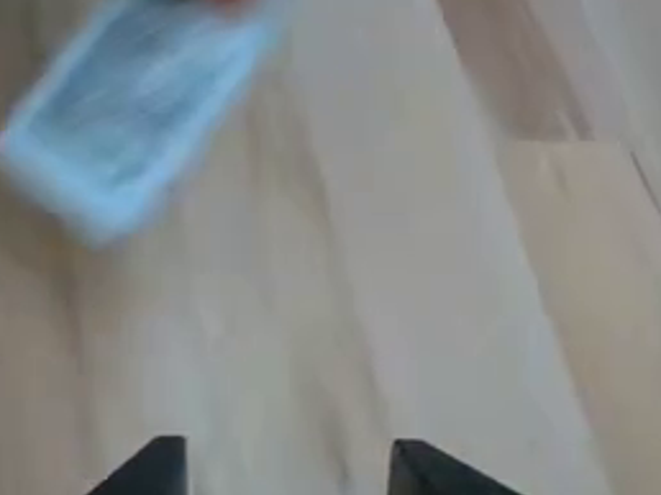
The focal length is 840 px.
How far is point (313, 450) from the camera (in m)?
0.149
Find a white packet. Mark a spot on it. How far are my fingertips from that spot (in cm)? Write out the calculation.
Where the fingertips would meet: pixel (292, 469), depth: about 10.9 cm
White packet: pixel (111, 129), depth: about 13.0 cm
Ahead = object depth - fingertip depth = 13.0 - 10.9 = 2.1 cm
Right of the fingertips: about -2.6 cm
Down from the fingertips: about -4.9 cm
Straight-line distance = sqrt(ahead^2 + right^2 + down^2) = sqrt(2.1^2 + (-2.6)^2 + (-4.9)^2) = 5.9 cm
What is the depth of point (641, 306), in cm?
18.1
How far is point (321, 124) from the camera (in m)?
0.181
